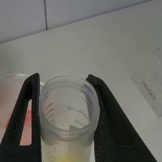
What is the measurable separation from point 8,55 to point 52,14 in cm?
12.6

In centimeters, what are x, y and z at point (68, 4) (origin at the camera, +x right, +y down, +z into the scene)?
(-2.8, -15.7, 43.8)

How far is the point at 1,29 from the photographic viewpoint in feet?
1.338

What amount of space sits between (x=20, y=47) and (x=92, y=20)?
17.3 centimetres

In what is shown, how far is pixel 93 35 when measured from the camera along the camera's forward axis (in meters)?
0.460

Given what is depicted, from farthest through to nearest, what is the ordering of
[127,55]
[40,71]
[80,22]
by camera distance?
[80,22], [127,55], [40,71]

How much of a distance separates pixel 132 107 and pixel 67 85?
28.0 centimetres

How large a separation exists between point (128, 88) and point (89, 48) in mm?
112

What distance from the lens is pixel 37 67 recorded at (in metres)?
0.406

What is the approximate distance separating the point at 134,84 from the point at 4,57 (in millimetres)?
257

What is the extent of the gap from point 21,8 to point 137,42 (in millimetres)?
244

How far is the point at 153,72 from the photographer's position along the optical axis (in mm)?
416

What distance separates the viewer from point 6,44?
431 mm

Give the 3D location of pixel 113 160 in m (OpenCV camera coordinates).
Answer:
(0.011, 0.027, 0.074)

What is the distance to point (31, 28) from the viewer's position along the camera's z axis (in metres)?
0.443

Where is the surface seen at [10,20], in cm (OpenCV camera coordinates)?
(-14.1, -12.0, 40.1)

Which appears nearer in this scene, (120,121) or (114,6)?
(120,121)

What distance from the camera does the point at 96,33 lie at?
46.4cm

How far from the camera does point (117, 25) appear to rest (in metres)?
0.478

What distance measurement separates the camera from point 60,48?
1.428ft

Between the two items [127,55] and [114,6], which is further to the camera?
[114,6]

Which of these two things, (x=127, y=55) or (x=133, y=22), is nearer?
(x=127, y=55)

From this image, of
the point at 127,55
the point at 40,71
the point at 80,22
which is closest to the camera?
the point at 40,71
